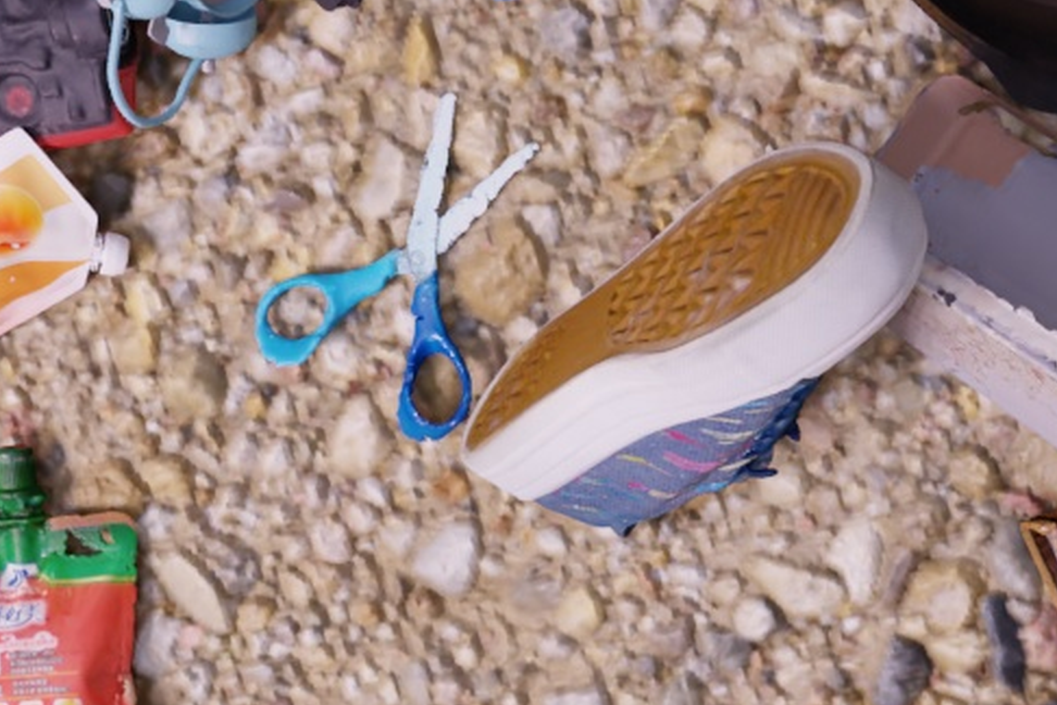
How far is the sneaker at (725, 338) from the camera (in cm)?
65.6
